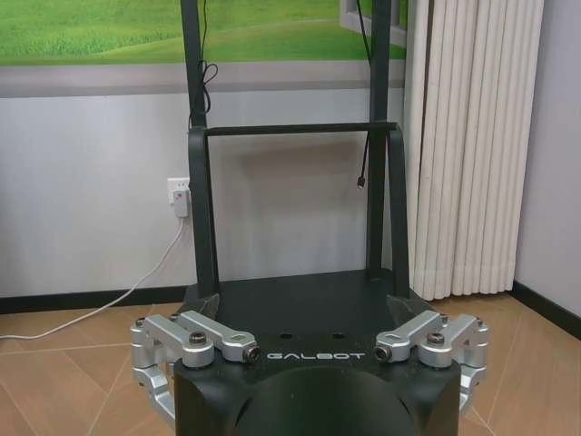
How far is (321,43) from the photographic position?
3.477 feet

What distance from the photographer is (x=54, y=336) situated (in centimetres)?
103.3

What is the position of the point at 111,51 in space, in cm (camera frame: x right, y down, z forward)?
(-49.9, -48.4, 100.5)

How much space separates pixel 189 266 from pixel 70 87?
0.642 metres

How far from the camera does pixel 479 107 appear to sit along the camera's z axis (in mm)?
1017

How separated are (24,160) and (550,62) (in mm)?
1559

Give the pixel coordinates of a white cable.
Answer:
(119, 300)

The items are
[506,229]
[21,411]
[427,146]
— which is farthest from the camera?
[506,229]

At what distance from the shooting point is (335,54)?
42.24 inches

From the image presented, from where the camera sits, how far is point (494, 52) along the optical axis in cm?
98.2

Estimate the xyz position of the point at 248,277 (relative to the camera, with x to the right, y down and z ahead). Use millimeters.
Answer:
(-130, 195, 1226)

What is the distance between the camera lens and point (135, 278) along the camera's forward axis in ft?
3.901

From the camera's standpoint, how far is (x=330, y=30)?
41.46 inches

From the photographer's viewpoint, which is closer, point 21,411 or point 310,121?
point 21,411

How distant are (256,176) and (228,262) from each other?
309 mm

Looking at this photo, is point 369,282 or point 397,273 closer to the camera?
point 397,273

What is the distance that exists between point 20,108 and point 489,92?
135.4cm

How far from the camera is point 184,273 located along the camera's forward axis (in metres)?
1.203
